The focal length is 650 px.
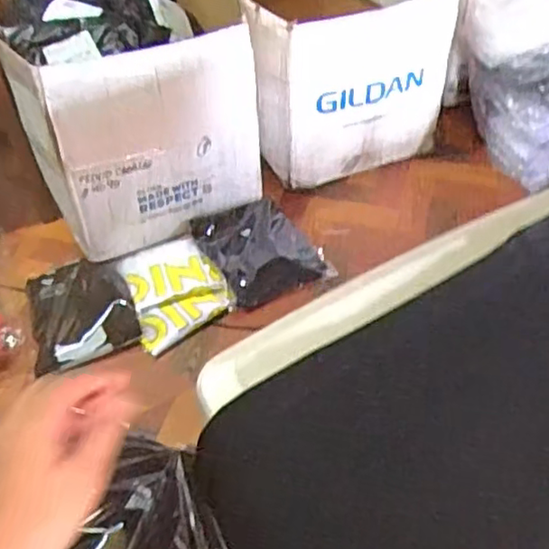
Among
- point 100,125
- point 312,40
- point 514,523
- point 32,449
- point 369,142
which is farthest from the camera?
point 369,142

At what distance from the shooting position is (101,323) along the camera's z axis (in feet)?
4.306

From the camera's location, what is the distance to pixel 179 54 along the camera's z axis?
1163mm

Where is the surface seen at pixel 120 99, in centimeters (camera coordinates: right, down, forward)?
(-28.2, -32.1, 118.5)

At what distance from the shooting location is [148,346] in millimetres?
1282

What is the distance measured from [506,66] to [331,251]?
1.936 feet

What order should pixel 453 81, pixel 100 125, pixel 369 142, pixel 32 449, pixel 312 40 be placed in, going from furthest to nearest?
pixel 453 81, pixel 369 142, pixel 312 40, pixel 100 125, pixel 32 449

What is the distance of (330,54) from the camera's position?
136.6 cm

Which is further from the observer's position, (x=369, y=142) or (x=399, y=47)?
(x=369, y=142)

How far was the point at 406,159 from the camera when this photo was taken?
65.74 inches

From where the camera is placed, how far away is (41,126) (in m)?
1.217

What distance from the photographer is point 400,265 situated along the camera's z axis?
54.1cm

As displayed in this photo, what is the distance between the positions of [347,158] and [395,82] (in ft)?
0.684

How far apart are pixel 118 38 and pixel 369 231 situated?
0.682 m

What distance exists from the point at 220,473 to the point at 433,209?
1.194 meters

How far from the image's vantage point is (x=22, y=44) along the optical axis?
1.315m

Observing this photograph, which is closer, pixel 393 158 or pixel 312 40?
pixel 312 40

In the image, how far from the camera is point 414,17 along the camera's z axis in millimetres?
1392

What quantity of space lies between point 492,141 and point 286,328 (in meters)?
1.338

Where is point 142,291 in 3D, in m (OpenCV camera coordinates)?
(-0.275, 0.034, 1.355)

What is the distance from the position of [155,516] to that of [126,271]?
0.547 meters

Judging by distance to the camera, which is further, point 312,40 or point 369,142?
point 369,142

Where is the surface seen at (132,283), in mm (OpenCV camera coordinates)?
(-298, 18, 1367)
